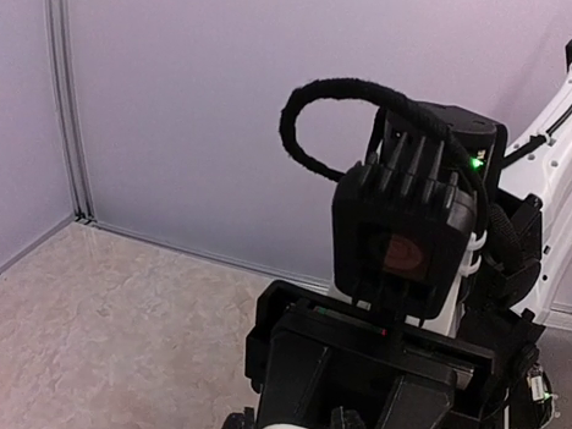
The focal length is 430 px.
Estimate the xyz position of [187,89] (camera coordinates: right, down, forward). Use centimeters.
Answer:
(-15.6, -19.8, 65.6)

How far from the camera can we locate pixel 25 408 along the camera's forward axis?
1.354ft

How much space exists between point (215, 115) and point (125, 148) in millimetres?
210

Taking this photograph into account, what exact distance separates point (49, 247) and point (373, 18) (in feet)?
2.16

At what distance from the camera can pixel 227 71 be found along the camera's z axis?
0.62 metres

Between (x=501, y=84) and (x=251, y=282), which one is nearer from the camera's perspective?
(x=501, y=84)

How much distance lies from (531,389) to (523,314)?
187mm

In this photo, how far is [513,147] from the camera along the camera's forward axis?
0.29m

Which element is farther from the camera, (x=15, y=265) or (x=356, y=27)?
(x=15, y=265)

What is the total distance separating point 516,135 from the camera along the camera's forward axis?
1.687 feet

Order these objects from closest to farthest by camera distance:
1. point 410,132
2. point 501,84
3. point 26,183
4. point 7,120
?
point 410,132 < point 501,84 < point 7,120 < point 26,183

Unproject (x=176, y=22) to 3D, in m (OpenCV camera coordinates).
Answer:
(-0.169, -0.296, 0.608)

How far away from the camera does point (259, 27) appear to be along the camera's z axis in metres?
0.57

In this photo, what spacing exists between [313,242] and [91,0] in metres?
0.57

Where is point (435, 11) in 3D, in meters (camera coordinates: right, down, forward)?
(0.189, -0.257, 0.484)

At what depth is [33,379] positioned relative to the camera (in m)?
0.45

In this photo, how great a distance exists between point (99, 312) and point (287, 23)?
1.594ft

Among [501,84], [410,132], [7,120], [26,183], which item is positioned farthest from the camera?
[26,183]

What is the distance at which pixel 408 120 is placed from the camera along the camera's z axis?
115 mm

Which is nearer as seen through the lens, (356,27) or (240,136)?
(356,27)

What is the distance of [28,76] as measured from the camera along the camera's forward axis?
65.1cm

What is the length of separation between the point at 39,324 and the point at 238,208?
14.63 inches

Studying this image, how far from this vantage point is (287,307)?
0.18m
